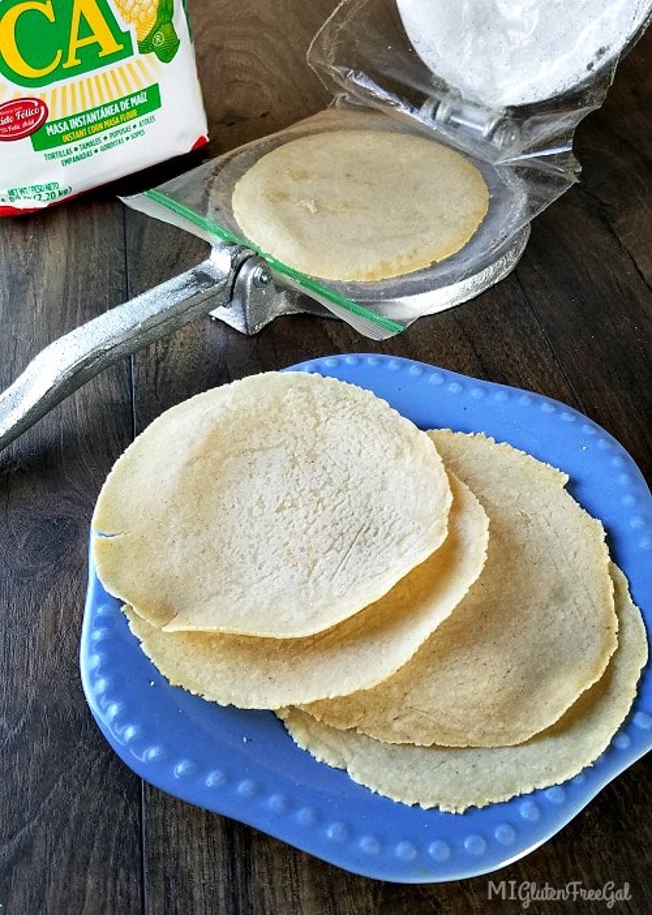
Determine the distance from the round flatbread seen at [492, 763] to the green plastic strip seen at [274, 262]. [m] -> I get 0.326 m.
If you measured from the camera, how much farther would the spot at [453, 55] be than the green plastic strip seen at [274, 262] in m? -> by 0.150 m
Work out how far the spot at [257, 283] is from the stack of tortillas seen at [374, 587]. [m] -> Roughly 0.247 m.
